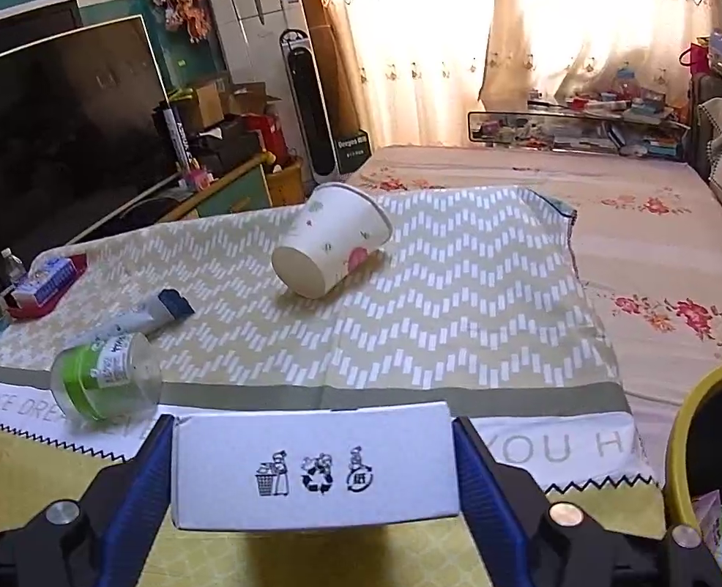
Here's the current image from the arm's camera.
In terms of distance to the camera, between the spot at (268, 146) and the spot at (56, 513) the larger belongs to the spot at (268, 146).
In this image, the depth of the spot at (252, 525) is roughly 0.1 m.
The distance between the lens and the spot at (338, 9) is 2.5 m.
